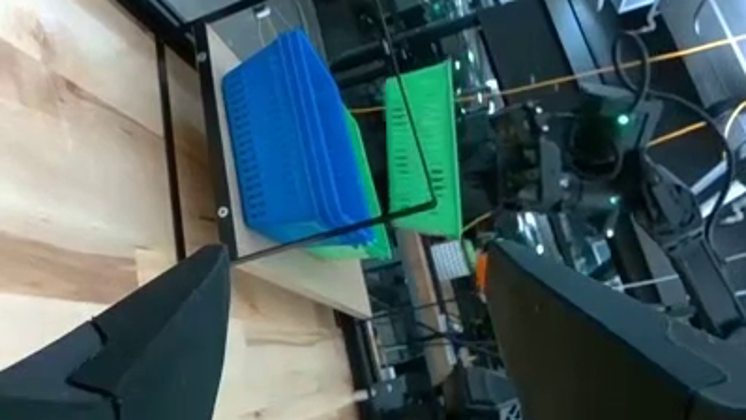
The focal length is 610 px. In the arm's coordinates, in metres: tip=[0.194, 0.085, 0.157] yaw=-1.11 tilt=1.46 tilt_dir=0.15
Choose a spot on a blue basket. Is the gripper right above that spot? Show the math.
Blue basket: pixel (302, 194)
Going straight down, the gripper lands: left of the picture
Gap right in the picture ≈ 0.177 m
Gap up in the picture ≈ 0.237 m
Picture right, in the arm's axes = (cos(yaw), sin(yaw)) = (cos(-1.11), sin(-1.11)) = (0.445, -0.896)
Picture up, in the arm's axes = (-sin(yaw), cos(yaw)) = (0.896, 0.445)
Move = gap right · picture right + gap up · picture up = 0.177 · (0.445, -0.896) + 0.237 · (0.896, 0.445) = (0.291, -0.053) m
Goal = tip + move = (0.194, 0.085) + (0.291, -0.053) = (0.485, 0.032) m
Distance to move = √(0.291² + (-0.053)²) = 0.296 m
Lined up (within 0.02 m)? 0.296 ≥ 0.02, so no
